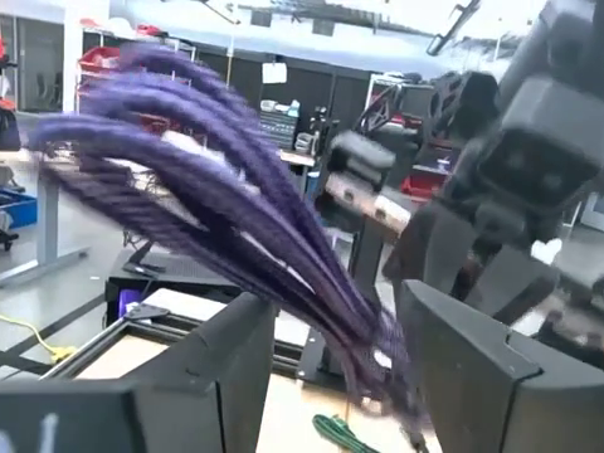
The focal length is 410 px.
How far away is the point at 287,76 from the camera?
16.238 feet

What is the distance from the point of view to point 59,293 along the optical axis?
2465mm

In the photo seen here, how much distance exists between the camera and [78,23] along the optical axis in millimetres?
4675

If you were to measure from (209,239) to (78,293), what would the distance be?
2801mm

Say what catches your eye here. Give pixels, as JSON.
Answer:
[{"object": "cable", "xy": [276, 239]}]

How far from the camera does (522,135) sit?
17.7cm

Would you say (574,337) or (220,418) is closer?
(220,418)

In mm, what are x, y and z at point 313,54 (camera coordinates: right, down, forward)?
(142, -2082, 4947)

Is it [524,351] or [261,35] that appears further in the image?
[261,35]

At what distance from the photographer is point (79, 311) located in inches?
91.32

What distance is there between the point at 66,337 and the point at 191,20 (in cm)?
425.9

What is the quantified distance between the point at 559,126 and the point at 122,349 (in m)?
0.675

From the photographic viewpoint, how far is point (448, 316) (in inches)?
3.21

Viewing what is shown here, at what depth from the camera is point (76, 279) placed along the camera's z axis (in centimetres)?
266.1

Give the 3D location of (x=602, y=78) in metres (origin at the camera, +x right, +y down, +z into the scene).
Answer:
(0.140, -0.069, 0.188)

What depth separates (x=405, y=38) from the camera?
4849 mm

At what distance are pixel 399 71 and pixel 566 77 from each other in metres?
5.145
